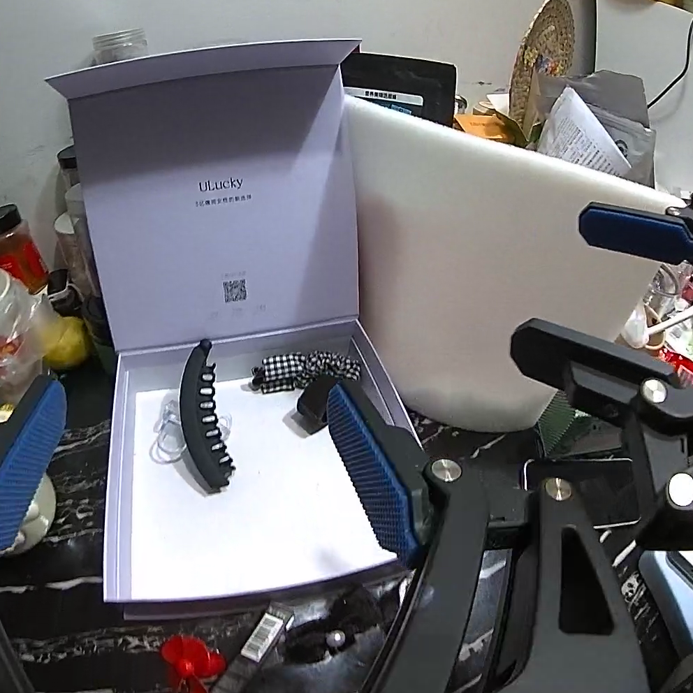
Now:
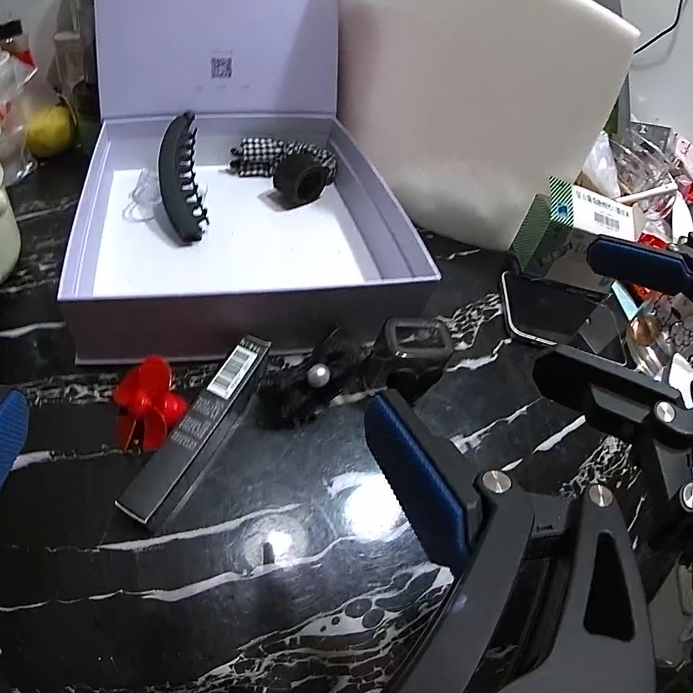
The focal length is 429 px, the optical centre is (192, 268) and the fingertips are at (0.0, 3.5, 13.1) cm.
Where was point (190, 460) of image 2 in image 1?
out of view
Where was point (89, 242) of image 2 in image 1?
[122, 523]
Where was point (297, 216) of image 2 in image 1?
[321, 443]
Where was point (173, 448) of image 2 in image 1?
out of view
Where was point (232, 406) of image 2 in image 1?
[264, 663]
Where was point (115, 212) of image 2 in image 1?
[142, 451]
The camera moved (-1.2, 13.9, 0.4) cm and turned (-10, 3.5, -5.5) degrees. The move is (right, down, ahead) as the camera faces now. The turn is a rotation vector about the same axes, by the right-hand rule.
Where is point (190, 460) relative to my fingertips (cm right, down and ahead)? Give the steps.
Match in image 1: out of view, so can't triangulate
Depth ≈ 18.9 cm
Right of the camera ≈ -0.1 cm
Down from the camera ≈ 9.1 cm
From the fingertips = (right, down, depth) − fingertips = (-0.1, 9.1, 18.9) − (0.0, 3.5, 13.1) = (-0.1, 5.6, 5.8) cm
Between the fingers? no
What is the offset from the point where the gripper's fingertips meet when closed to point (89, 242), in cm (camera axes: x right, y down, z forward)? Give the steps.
Match in image 1: (122, 523)
Lens distortion: too large to triangulate
Depth ≈ 29.8 cm
Right of the camera ≈ -7.3 cm
Down from the camera ≈ -1.9 cm
From the fingertips = (right, down, depth) − fingertips = (-7.3, -1.9, 29.8) − (0.0, 3.5, 13.1) = (-7.3, -5.4, 16.7) cm
Between the fingers? no
